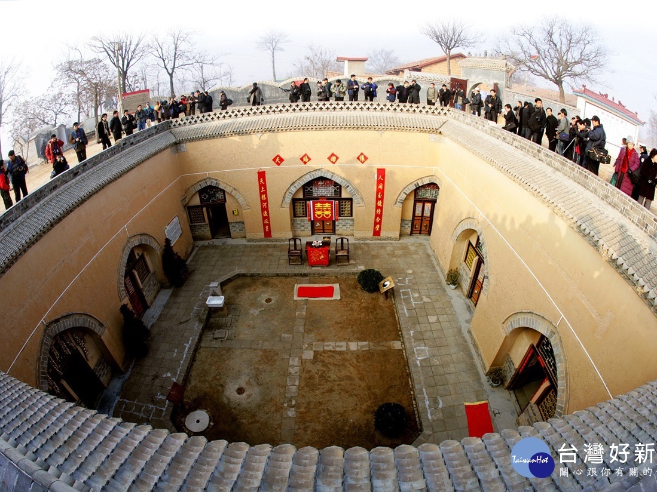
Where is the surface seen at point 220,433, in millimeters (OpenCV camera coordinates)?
(-2515, 4397, 9346)

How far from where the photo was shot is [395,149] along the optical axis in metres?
15.0

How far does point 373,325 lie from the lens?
12346 millimetres

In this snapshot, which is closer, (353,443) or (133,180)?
(353,443)

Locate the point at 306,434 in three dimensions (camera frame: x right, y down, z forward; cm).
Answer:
(-51, 436, 922)

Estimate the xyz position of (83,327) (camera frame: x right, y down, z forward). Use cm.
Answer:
(-589, 196, 964)

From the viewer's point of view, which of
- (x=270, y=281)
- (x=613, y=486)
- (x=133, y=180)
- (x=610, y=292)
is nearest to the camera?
(x=613, y=486)

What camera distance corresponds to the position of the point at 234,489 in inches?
125

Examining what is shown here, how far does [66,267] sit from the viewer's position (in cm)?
900

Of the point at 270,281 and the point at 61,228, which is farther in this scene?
the point at 270,281

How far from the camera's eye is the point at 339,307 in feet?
42.9

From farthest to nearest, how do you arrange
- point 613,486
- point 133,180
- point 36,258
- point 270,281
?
point 270,281 → point 133,180 → point 36,258 → point 613,486

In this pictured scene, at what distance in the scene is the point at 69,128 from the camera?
58.7ft

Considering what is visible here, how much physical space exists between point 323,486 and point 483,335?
28.7 ft

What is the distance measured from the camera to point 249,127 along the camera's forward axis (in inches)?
584

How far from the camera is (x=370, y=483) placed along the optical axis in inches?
127

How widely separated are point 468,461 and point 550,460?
2.20ft

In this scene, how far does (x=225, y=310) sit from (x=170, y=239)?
3.75 meters

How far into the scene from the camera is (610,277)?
6.36 m

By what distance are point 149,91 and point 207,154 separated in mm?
7472

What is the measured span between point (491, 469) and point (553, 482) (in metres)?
0.47

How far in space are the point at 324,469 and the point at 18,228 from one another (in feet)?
26.3

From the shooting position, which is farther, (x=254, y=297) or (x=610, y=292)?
(x=254, y=297)
